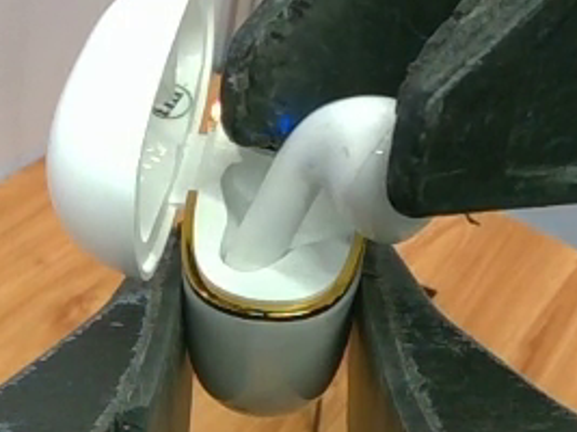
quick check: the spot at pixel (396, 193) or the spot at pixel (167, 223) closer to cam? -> Closer: the spot at pixel (396, 193)
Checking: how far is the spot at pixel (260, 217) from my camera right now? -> 10.9 cm.
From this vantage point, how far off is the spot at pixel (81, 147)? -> Its depth is about 10.3 cm.
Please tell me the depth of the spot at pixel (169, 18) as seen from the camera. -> 11.5 cm, roughly.
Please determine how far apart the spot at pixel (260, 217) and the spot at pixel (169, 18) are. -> Around 2.8 cm, point to point.
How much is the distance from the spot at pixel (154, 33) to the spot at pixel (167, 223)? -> Estimated: 2.3 cm.
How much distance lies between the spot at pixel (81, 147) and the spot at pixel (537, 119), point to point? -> Best guess: 4.9 cm.
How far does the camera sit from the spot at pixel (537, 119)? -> It's roughly 9.6 cm from the lens.
